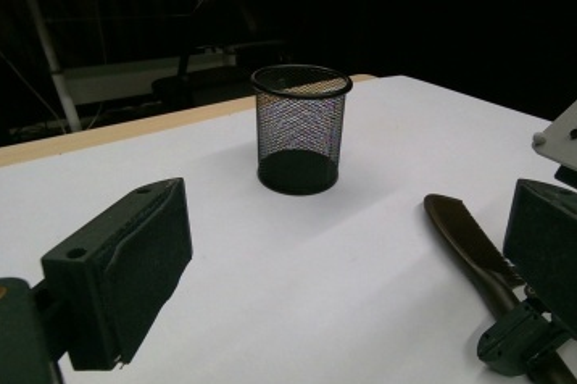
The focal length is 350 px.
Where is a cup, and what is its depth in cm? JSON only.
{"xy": [295, 141], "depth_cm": 30.3}
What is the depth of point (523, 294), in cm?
24.4
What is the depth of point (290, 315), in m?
0.223
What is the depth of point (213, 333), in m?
0.209
